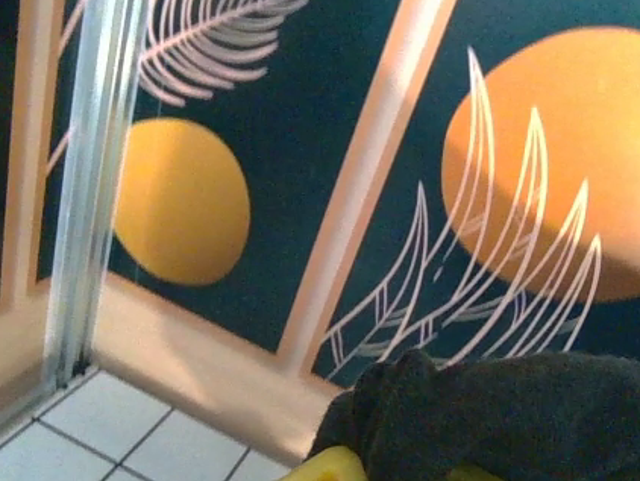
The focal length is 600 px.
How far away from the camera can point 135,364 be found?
0.716 m

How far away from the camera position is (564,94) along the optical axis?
0.463 meters

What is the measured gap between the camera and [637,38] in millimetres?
433

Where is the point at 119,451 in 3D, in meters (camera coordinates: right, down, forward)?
(-0.204, 0.216, 0.623)

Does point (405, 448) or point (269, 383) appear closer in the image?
point (405, 448)

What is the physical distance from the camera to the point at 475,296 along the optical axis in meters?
0.547

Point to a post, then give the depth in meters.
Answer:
(99, 129), 0.599 meters

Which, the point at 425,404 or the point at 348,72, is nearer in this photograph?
the point at 425,404

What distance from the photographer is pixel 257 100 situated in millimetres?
560

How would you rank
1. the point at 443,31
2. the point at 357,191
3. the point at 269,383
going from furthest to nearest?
the point at 269,383 > the point at 357,191 > the point at 443,31

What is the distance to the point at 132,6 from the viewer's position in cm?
55.8

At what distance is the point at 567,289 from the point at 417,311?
0.464ft

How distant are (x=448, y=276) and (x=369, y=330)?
102 mm

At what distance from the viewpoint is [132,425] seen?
2.153 ft

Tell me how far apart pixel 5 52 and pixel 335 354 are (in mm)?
392

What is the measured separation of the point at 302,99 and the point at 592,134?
248mm

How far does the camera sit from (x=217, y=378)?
0.684 meters

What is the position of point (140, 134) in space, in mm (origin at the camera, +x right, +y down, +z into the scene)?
(-176, -104, 617)
